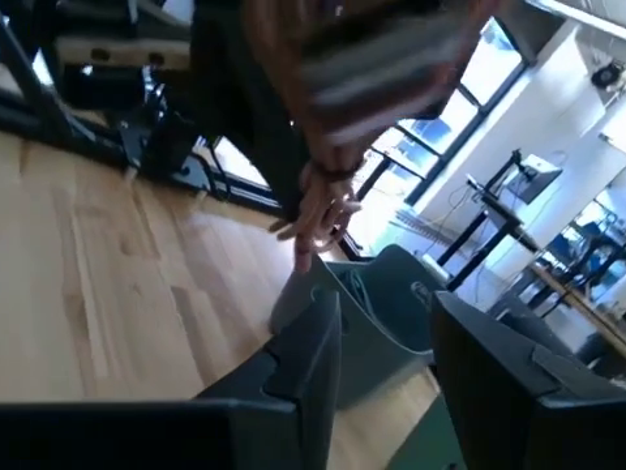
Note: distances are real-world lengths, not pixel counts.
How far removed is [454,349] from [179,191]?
61.0cm

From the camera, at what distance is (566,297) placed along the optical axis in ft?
9.171

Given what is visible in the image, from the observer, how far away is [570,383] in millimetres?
57

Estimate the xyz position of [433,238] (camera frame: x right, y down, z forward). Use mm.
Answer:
(1224, 34, 4177)

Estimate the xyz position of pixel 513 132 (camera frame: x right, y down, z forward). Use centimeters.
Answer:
(214.2, -109.5, 432.6)

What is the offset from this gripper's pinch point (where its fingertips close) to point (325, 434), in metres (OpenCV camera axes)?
(-0.018, 0.020, -0.025)

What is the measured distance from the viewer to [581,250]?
355.5cm

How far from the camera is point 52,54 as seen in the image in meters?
0.173

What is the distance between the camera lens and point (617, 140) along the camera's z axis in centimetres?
405.1

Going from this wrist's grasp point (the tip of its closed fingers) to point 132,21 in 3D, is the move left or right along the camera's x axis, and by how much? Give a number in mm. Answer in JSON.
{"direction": "left", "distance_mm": 92}

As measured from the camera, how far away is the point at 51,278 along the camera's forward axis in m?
0.386

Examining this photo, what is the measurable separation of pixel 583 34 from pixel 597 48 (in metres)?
0.222

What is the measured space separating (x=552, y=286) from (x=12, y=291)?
10.633 ft

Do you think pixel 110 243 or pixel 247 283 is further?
pixel 247 283

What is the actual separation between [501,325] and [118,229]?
486 millimetres

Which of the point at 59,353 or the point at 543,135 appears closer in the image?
the point at 59,353

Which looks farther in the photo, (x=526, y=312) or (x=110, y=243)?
(x=526, y=312)

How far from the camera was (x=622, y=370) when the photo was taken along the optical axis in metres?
2.625

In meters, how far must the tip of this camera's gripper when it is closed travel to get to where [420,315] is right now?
0.572

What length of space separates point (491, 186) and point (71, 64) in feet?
12.013

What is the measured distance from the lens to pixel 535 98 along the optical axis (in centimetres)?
418.3

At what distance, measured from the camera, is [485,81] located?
4.322 meters

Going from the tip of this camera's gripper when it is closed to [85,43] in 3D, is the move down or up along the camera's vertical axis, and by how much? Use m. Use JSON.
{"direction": "up", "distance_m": 0.093}

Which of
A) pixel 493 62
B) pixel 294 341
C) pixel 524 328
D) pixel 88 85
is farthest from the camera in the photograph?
pixel 493 62

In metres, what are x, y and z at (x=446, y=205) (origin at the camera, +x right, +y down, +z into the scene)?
(1.487, -0.325, 4.570)

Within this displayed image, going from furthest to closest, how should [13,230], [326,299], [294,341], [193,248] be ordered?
[193,248], [13,230], [326,299], [294,341]

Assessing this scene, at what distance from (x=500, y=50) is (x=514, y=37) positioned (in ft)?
0.841
